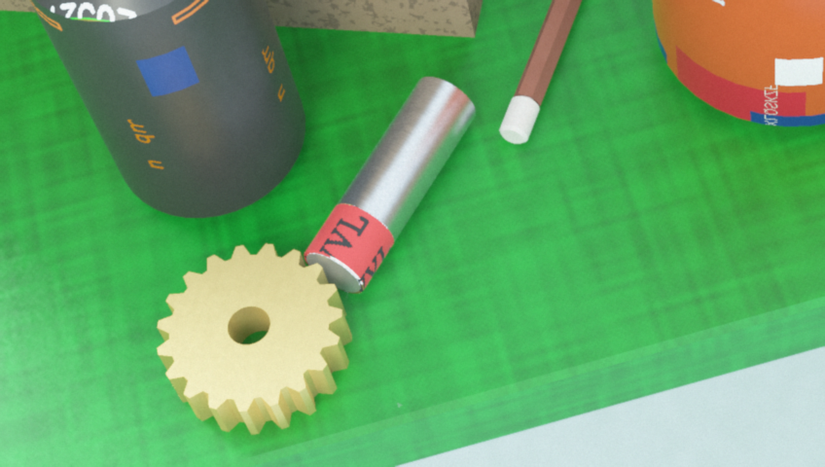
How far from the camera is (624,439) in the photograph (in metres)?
1.228

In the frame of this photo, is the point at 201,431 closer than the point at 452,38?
Yes

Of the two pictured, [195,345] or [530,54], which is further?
[530,54]

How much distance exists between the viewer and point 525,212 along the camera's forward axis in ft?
1.948

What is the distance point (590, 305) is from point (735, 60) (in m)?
0.084

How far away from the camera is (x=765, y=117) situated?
586 millimetres

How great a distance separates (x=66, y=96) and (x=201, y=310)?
0.365ft

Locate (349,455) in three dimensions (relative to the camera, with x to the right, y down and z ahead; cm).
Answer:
(-1.9, 6.6, 57.5)

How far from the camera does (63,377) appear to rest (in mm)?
589

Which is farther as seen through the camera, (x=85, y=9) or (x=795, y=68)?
(x=795, y=68)

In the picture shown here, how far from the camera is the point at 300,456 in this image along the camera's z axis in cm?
56.8

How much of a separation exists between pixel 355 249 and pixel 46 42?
15.4 cm

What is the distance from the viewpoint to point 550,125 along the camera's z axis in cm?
60.9

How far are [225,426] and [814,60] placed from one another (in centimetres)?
20.2

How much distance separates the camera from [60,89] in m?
0.647

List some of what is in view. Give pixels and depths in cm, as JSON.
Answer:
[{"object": "gear", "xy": [268, 363], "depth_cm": 56.3}]

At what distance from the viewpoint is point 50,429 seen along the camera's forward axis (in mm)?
581

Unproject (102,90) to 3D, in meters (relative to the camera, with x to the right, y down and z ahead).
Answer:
(-0.088, -0.041, 0.551)
